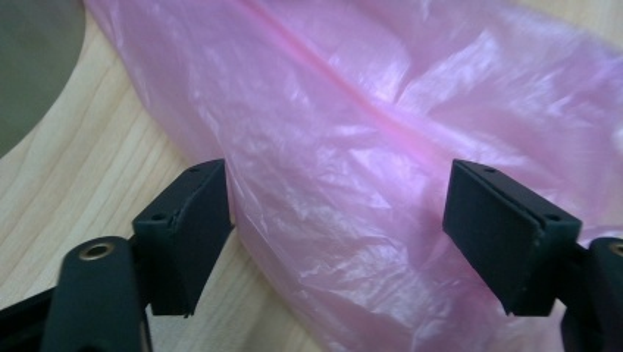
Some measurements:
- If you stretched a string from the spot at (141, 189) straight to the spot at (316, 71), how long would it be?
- Roughly 3 in
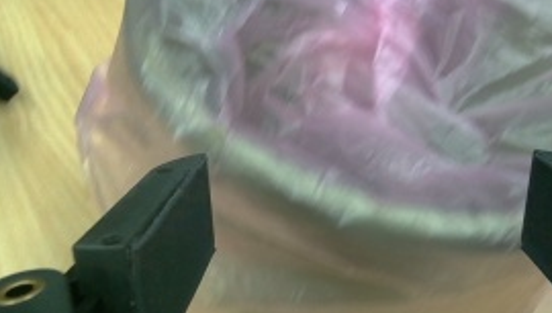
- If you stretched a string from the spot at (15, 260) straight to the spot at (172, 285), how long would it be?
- Roughly 11 in
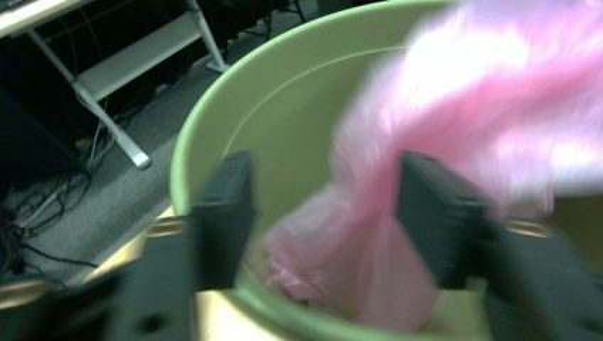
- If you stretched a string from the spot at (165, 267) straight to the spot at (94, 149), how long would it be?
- Roughly 79 in
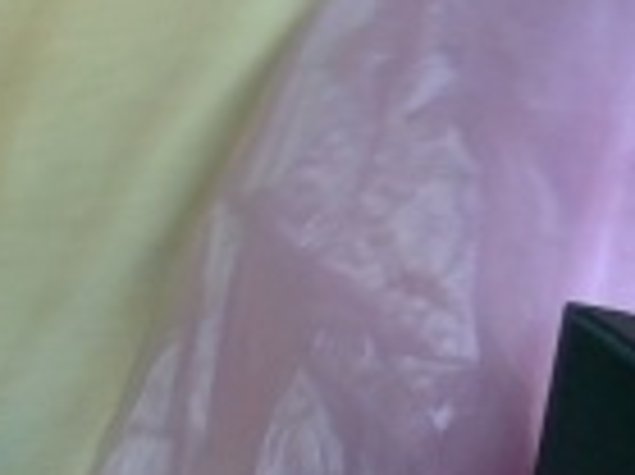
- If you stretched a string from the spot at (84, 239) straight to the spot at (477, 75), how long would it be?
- Roughly 2 in
